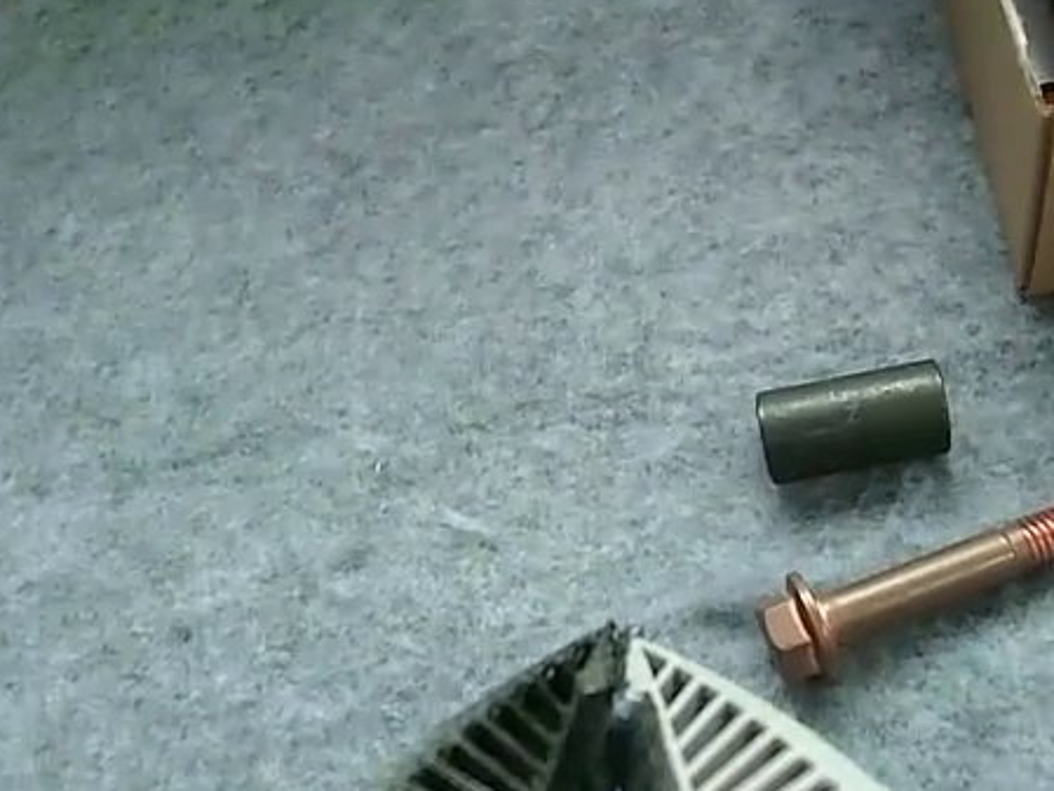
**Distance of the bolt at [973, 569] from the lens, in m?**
Looks like 0.184 meters.

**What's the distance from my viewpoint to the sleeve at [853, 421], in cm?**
19.4 centimeters from the camera.

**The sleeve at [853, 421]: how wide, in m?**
Approximately 0.018 meters.

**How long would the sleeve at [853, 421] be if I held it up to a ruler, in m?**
It comes to about 0.034 meters.

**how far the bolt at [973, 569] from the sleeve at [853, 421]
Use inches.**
Somewhere around 1.3 inches.

